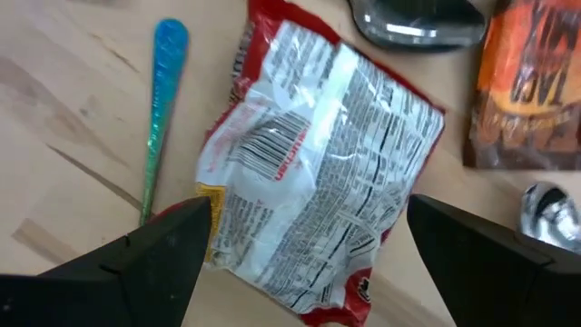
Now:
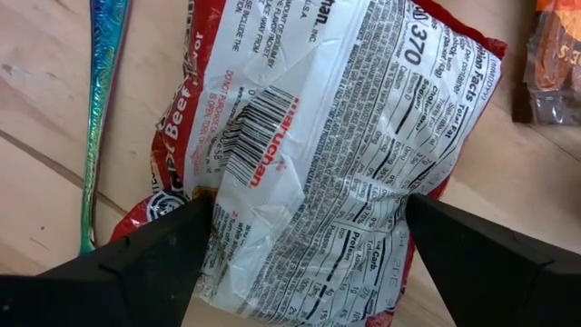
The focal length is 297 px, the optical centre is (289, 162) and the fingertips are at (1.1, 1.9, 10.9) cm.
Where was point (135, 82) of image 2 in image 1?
[182, 127]
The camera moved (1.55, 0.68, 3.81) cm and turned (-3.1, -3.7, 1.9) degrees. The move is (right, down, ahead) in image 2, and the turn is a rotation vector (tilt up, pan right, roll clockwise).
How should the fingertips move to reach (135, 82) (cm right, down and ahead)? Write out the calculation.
Same point in image 1: (182, 127)
Lens distortion: small
With the camera's turn undone = (182, 127) rotated by (3.1, 3.7, -1.9) degrees = (201, 115)
Parallax in x = 201 - 135 = 66 px
Pixels from centre = 201 - 289 = -88 px
Depth = (focal length * move right - pixels from centre * move ahead) / parallax = (297 * 1.55 - (-88) * 3.81) / 66 = (460.35 - (-335.28)) / 66 = 795.63 / 66 = 12.1 cm
Right of the camera = (x - centre x) * depth / focal length = (135 - 289) * 12.1 / 297 = -6.3 cm
Down from the camera = (y - centre y) * depth / focal length = (82 - 162) * 12.1 / 297 = -3.3 cm
From the fingertips = (right, down, depth) - fingertips = (-6.3, -3.3, 12.1) - (1.1, 1.9, 10.9) = (-7.4, -5.2, 1.2) cm
If I closed now, would that point be between the fingertips? no
